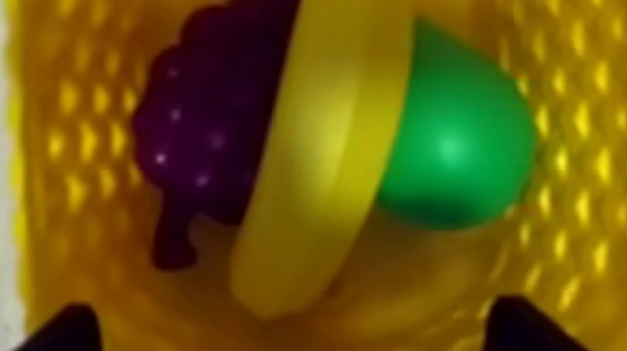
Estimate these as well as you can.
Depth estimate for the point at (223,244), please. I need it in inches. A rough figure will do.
11 in

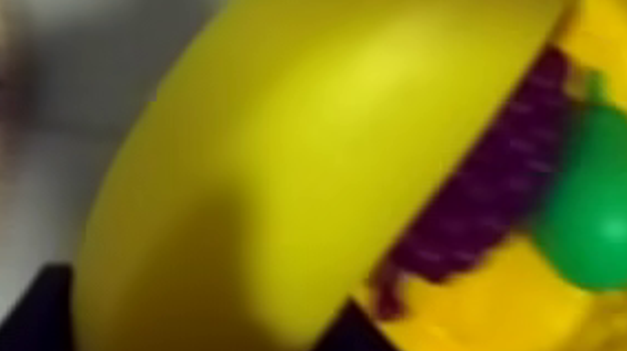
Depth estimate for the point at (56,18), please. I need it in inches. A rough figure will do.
13 in

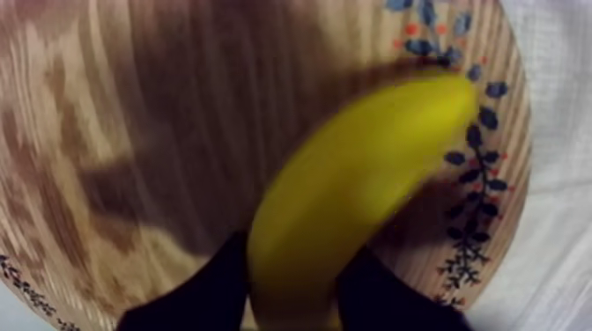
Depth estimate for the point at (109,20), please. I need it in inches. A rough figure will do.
4 in

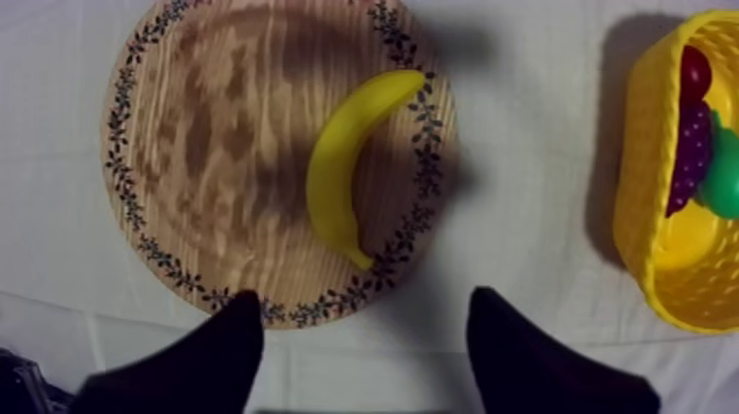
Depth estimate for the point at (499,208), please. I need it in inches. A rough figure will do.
13 in

